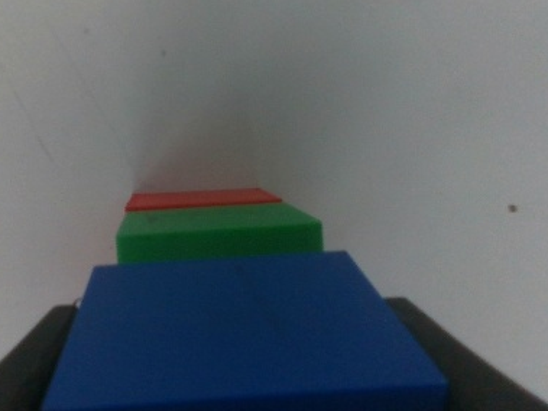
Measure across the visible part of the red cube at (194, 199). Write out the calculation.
Physical size ~ 5.4 cm
Endpoints: (127, 202), (274, 196)
Size in the image = sqrt((274 - 127)**2 + (202 - 196)**2) = 147 px
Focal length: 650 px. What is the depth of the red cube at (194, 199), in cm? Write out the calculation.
Distance from the camera = focal length * physical size / size in the image = 650 * 5.4 / 147 = 23.9 cm
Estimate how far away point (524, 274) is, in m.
0.266
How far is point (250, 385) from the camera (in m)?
0.114
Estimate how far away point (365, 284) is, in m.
0.147
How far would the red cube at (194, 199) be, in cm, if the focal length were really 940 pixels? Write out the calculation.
Distance from the camera = focal length * physical size / size in the image = 940 * 5.4 / 147 = 34.5 cm
